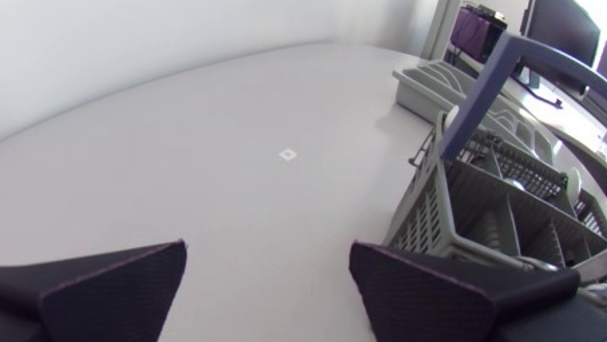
Okay, point (183,301) versus the grey tray at (435,82): which one's closer to the camera?
Point (183,301)
Distance of point (174,152) relative to the grey tray at (435,82)? (Unit: cm) Roughly is fine. Write numbers in words.
Forty-seven centimetres
Work out how far point (397,152) is from the camera's viewpoint. (Unit: cm) Roughly is fine. Write numbers in words.
Forty centimetres
How far does the camera sit from point (195,297)? (Unit: cm) Roughly is fine. Write numbers in words.
Twenty centimetres
Let me know the depth of point (381,167). (Unit: cm) Roughly is fine. Write numbers in words.
Thirty-six centimetres
From this vantage point, how far off is point (205,327)? (Unit: cm) Roughly is fine. Write numbers in words.
Eighteen centimetres
Figure out whether point (174,152) or point (225,3) is nearer the camera.
Point (174,152)
what's the real distance point (183,301) to point (195,297)
(Unit: cm) Roughly is fine. Write numbers in words.
One centimetre
